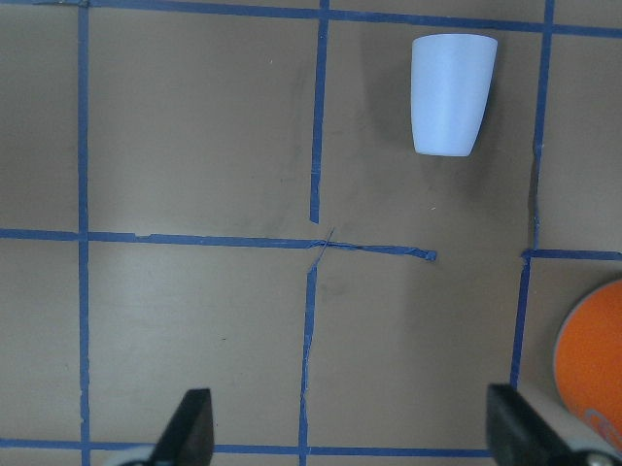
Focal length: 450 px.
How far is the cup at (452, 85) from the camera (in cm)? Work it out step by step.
True size ≈ 10.6 cm
Edge pixels: (449, 155), (455, 34)
Size in the image = √((455 - 449)² + (155 - 34)²) = 121 px
Depth = focal length · true size / size in the image = 450 · 10.6 / 121 = 39.4 cm
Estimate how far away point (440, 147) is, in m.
0.425
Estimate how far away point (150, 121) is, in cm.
46.6
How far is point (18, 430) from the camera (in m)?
0.499
